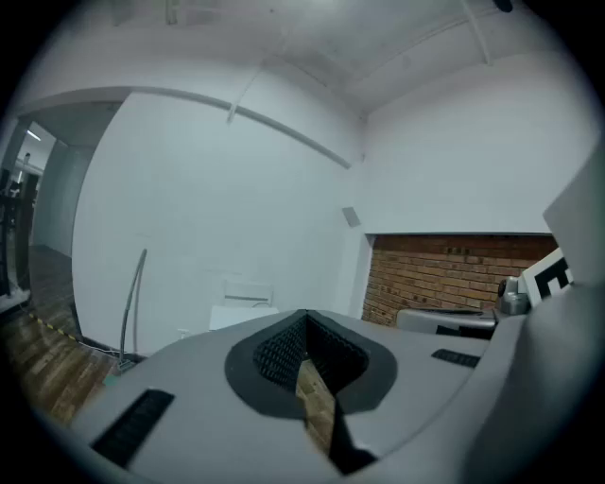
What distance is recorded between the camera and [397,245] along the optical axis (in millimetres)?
1197

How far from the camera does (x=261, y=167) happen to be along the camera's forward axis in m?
0.993

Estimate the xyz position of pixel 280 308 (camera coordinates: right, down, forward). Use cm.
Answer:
(-19.5, 55.6, 109.6)

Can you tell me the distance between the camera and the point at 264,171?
1.004m

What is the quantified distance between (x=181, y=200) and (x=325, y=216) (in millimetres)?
1145

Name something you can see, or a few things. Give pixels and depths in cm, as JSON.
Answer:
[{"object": "microwave", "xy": [237, 316], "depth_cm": 74.5}]

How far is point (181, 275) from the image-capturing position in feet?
2.456

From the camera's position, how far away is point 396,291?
1101 millimetres

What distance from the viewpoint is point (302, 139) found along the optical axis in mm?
1150

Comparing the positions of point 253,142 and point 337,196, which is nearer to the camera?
point 253,142

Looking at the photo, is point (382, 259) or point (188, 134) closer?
point (188, 134)

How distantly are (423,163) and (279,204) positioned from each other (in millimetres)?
1321

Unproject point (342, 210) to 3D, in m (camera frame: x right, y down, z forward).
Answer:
(0.391, -0.311, 1.403)

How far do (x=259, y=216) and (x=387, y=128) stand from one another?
5.767 feet

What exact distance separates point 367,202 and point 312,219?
63.9 cm

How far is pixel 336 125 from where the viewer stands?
129.9cm

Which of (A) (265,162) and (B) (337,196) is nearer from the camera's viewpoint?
(A) (265,162)

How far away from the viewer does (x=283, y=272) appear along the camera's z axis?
1.104 metres
